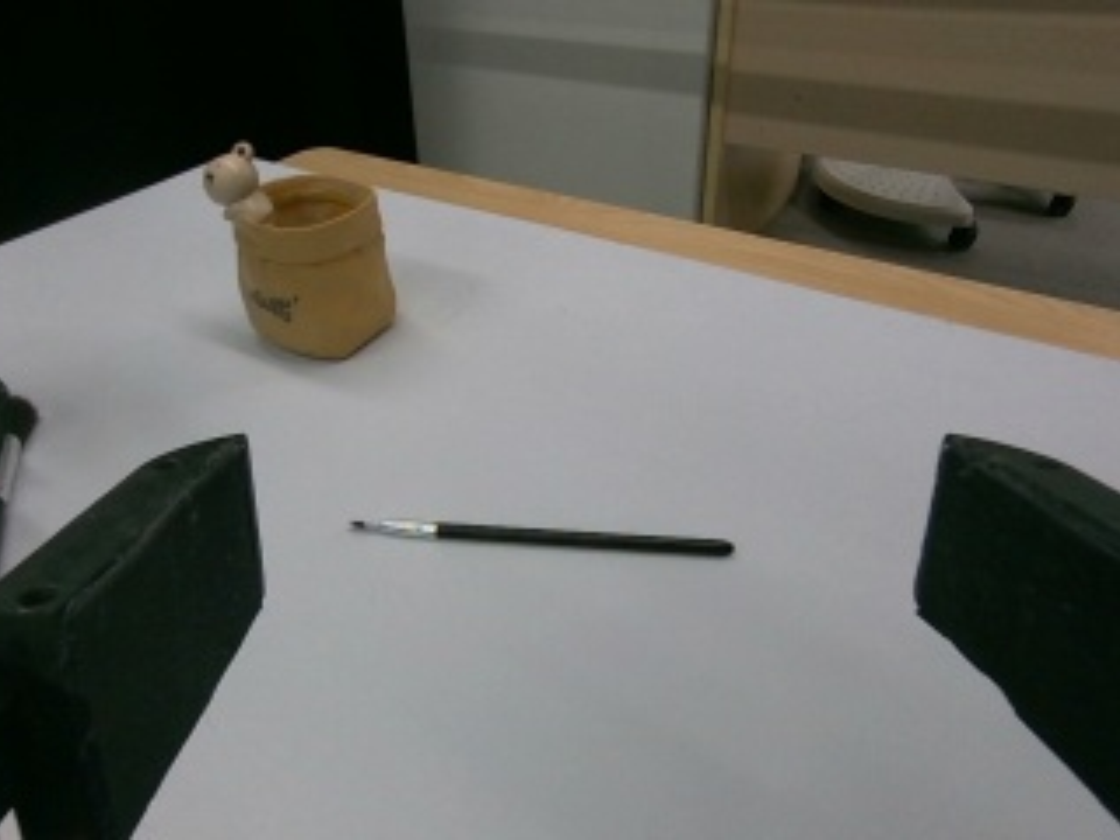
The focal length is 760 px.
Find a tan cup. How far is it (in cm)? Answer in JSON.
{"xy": [313, 260], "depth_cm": 37.5}
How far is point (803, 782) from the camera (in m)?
0.217
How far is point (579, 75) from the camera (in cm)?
151.0
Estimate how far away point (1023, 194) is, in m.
1.933
